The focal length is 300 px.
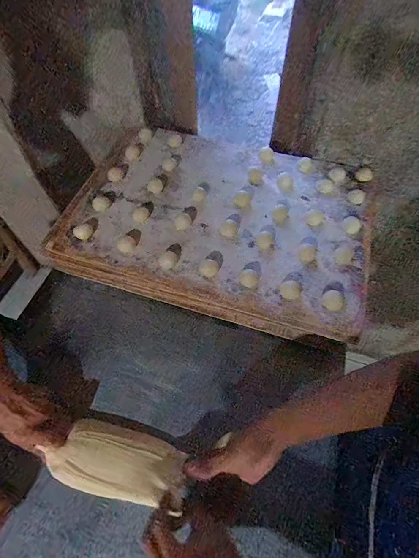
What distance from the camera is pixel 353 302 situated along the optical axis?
525mm

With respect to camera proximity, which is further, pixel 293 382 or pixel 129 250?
pixel 129 250

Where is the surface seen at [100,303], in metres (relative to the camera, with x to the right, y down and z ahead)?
(-0.222, 0.050, 0.621)

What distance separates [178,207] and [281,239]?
0.748 ft

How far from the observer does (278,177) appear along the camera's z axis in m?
0.686

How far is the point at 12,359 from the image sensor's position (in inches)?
20.58

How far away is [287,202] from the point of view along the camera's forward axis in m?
0.651

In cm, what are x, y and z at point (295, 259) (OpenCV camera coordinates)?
(16.3, -3.7, 57.7)

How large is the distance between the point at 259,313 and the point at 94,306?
33.4 cm

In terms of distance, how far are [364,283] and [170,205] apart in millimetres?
414

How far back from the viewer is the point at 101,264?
58.3 cm

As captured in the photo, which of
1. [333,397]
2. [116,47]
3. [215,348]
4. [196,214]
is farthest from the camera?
[116,47]

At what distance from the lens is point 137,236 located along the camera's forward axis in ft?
1.984

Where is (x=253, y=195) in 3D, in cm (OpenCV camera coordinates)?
(9.8, -18.6, 67.5)

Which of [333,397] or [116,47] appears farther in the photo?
[116,47]

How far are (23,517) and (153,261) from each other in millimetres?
428

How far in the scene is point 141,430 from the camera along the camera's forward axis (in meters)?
0.488

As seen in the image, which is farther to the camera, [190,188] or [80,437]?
[190,188]

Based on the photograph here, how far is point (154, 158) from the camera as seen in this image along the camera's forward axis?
720 millimetres

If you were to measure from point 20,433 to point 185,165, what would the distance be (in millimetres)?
617

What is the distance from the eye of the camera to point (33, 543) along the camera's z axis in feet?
1.367

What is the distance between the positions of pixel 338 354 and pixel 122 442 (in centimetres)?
37.2

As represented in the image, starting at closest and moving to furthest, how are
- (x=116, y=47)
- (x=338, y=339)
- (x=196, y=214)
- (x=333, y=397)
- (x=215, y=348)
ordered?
(x=333, y=397)
(x=338, y=339)
(x=215, y=348)
(x=196, y=214)
(x=116, y=47)
